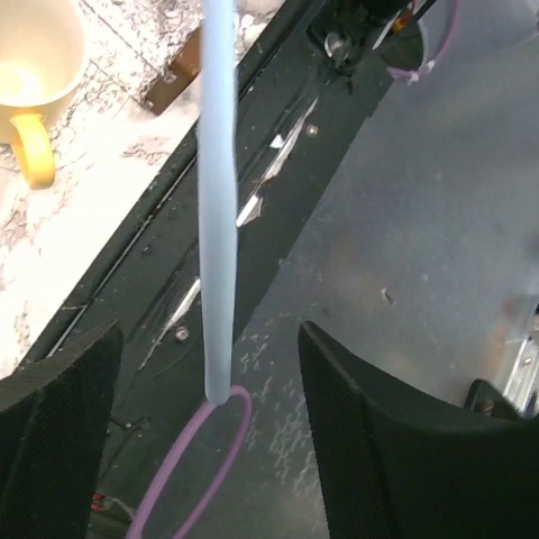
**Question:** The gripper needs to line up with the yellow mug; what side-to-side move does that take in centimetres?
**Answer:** left 14.6 centimetres

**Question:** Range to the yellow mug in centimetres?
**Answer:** approximately 29.9 centimetres

